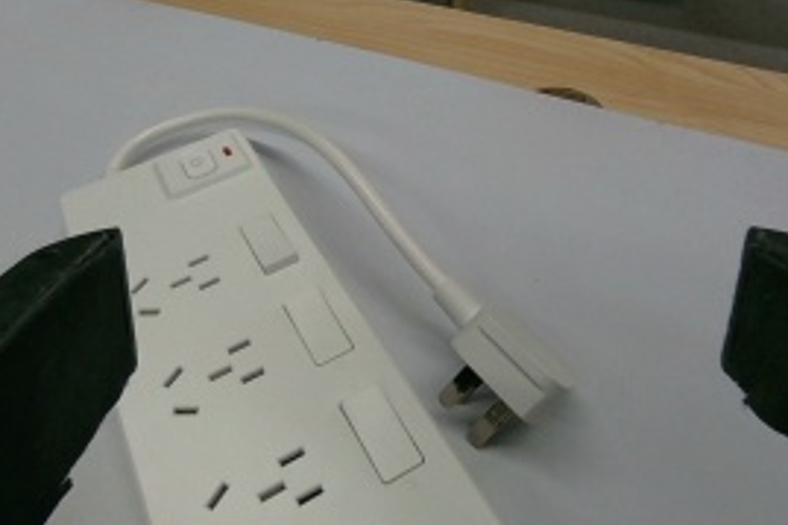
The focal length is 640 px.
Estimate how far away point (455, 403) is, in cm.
20.8
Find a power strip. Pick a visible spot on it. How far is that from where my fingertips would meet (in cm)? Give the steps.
Where the fingertips would meet: at (421, 245), depth: about 11.2 cm
Power strip: at (297, 464), depth: about 18.6 cm
Forward = object depth - fingertip depth = 18.6 - 11.2 = 7.4 cm
Right of the fingertips: about -3.0 cm
Down from the fingertips: about 6.9 cm
Distance = sqrt(forward^2 + right^2 + down^2) = sqrt(7.4^2 + (-3.0)^2 + 6.9^2) = 10.6 cm
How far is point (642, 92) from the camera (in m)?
0.366
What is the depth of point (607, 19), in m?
1.509
